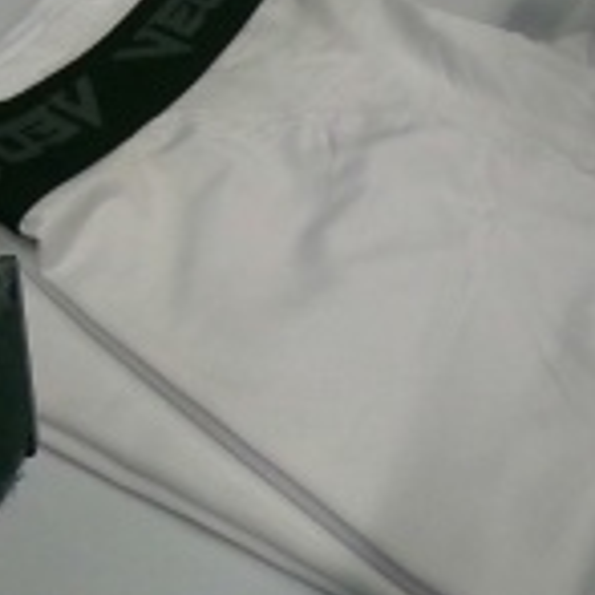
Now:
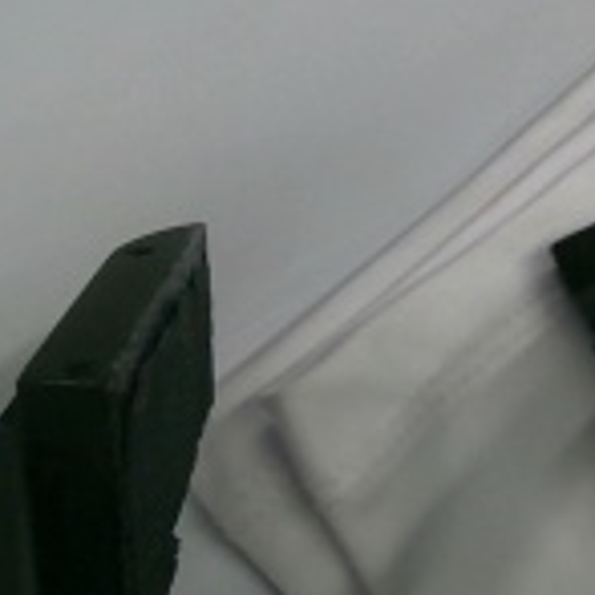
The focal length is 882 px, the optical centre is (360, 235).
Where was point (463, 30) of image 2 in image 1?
out of view
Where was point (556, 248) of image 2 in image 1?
out of view
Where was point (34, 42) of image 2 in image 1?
out of view
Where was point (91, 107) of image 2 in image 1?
out of view
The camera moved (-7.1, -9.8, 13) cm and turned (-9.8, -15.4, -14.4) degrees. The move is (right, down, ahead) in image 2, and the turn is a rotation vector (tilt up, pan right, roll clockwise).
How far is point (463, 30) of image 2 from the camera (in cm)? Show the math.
Match in image 1: out of view, so can't triangulate
Estimated depth ≈ 16.5 cm
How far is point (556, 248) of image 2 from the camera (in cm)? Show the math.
Match in image 1: out of view, so can't triangulate
Estimated depth ≈ 13.6 cm
